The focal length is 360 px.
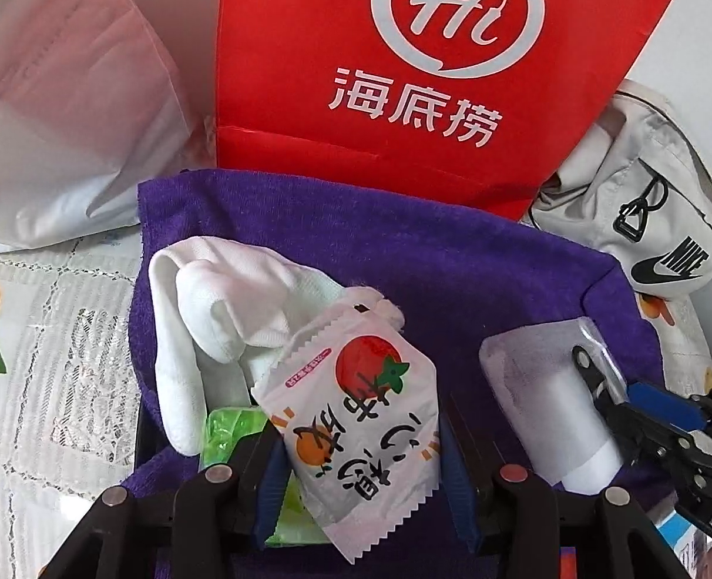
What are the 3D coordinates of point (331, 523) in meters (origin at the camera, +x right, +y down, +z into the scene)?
(-0.008, 0.069, 0.091)

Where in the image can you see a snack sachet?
(359,422)

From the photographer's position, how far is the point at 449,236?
0.230m

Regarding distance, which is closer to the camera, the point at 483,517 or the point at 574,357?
the point at 483,517

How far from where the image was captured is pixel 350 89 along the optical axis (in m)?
0.171

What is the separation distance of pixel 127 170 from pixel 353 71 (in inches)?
5.21

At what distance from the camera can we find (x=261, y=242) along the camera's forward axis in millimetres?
200

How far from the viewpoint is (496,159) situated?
0.206 metres

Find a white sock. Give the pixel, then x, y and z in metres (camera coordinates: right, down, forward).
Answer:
(218,311), at (-0.043, 0.006, 0.109)

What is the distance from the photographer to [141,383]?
0.388 ft

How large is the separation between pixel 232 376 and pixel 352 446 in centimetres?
5.2

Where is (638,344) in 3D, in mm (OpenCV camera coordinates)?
(225, 39, 220)

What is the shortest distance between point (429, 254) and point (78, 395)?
0.225 meters

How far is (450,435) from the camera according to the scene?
0.305ft

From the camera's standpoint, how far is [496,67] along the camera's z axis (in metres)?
0.153

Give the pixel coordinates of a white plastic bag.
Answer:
[48, 99]

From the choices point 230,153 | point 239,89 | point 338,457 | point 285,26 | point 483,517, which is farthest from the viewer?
point 230,153

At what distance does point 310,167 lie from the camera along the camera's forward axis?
0.214 meters

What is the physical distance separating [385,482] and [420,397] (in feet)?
0.092

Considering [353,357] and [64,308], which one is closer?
[353,357]
